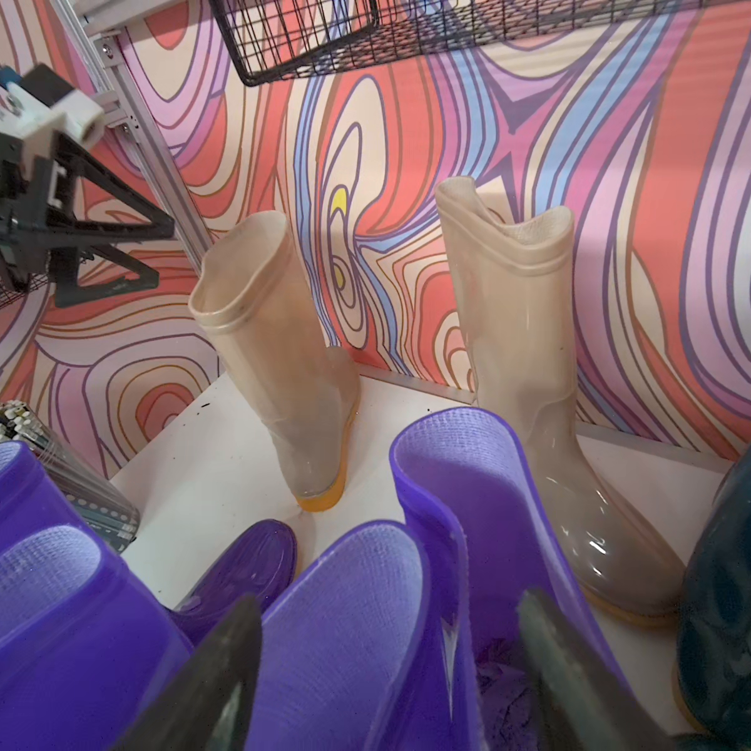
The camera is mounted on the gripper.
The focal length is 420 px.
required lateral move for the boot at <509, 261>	right
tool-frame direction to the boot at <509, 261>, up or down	up
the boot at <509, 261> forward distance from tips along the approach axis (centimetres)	19
